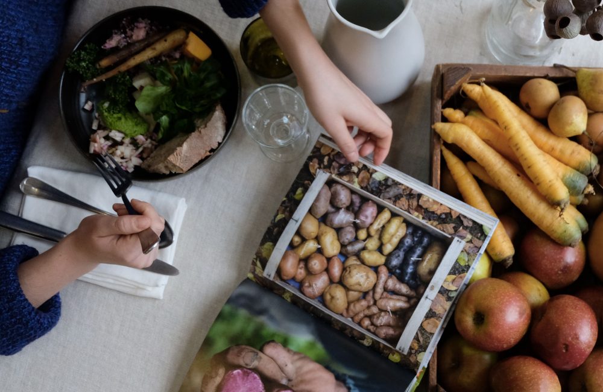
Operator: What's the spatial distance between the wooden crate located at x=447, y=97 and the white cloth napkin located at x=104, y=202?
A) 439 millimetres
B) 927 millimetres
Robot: A) 439 millimetres
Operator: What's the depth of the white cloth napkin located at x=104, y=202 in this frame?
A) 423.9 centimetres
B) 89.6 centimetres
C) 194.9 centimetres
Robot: B) 89.6 centimetres
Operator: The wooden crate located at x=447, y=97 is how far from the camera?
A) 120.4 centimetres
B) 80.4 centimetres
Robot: B) 80.4 centimetres
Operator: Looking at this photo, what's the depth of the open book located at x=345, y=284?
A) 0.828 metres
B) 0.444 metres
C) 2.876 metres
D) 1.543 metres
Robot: A) 0.828 metres
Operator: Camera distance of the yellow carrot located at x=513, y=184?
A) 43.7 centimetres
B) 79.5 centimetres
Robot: B) 79.5 centimetres
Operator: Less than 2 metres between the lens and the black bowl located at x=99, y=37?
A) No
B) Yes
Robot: B) Yes
